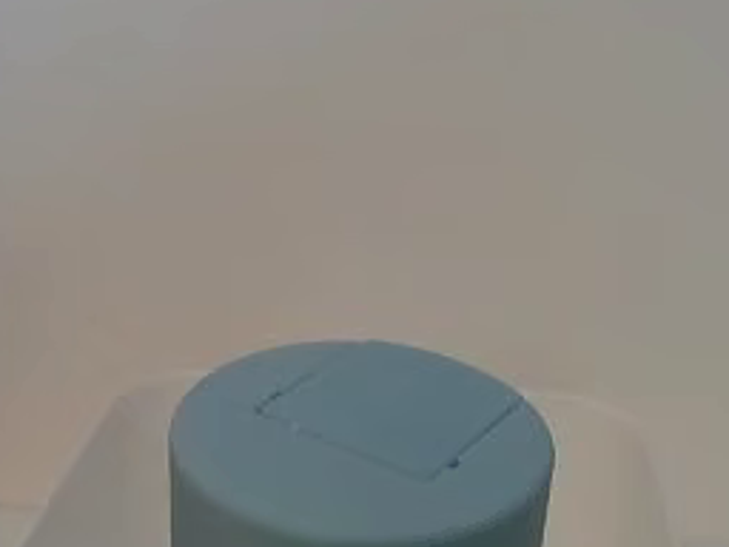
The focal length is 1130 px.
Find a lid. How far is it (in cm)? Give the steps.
Location: (357, 480)
Edges: (172, 511), (545, 511)
Size in pixels = 545 − 172 = 373 px
Actual size ≈ 4.2 cm
Distance = focal length × actual size / size in pixels = 1130 × 4.2 / 373 = 12.7 cm
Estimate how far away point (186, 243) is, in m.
0.473
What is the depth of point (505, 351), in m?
0.478
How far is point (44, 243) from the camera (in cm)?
48.1
